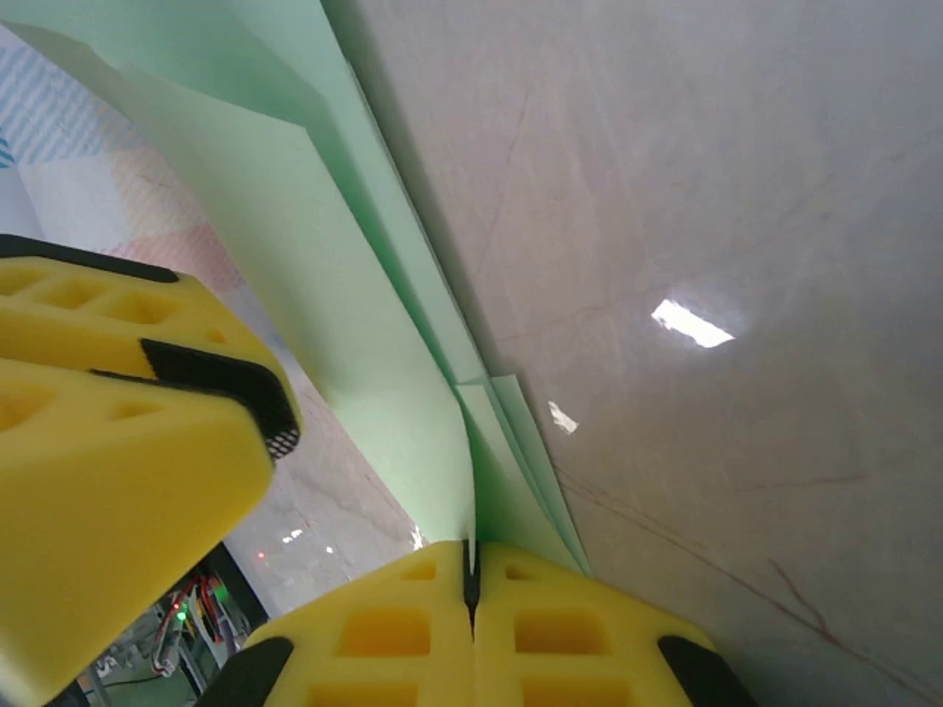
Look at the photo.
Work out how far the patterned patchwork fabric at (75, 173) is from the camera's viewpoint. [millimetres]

About 254 mm

